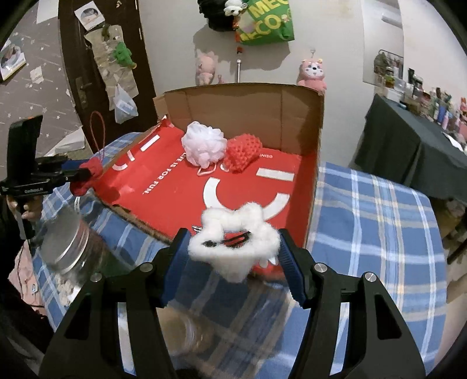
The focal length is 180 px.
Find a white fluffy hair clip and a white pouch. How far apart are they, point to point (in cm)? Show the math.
White fluffy hair clip: pixel (234, 263), depth: about 10.1 cm
White pouch: pixel (125, 107), depth: about 112.6 cm
Offset in the image plane: about 105.9 cm
Depth offset = 112.6 - 10.1 = 102.5 cm
Total distance = sqrt(offset in the image plane^2 + depth offset^2) = sqrt(105.9^2 + 102.5^2) = 147.4 cm
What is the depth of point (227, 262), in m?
0.101
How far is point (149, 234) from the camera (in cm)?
22.5
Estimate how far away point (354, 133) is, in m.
1.003
